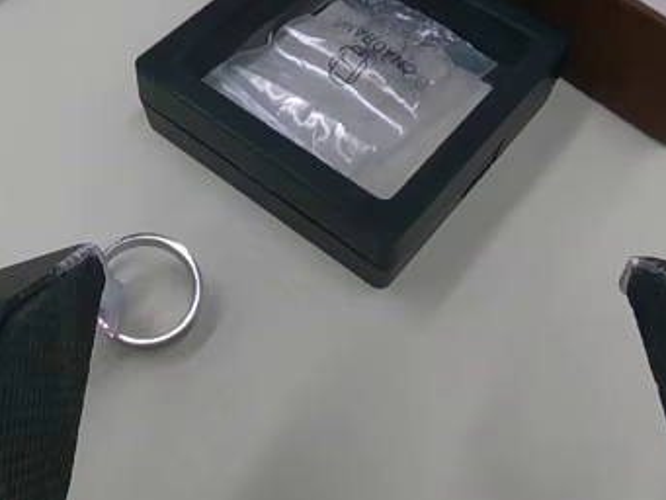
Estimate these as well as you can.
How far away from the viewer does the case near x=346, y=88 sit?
0.168 metres.
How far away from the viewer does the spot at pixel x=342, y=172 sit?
0.157 metres.
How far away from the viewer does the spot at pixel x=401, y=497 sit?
0.134 metres.
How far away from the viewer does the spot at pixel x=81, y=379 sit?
0.093 metres.
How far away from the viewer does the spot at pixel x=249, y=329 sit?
0.149 metres.
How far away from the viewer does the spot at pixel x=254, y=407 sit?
0.141 metres.
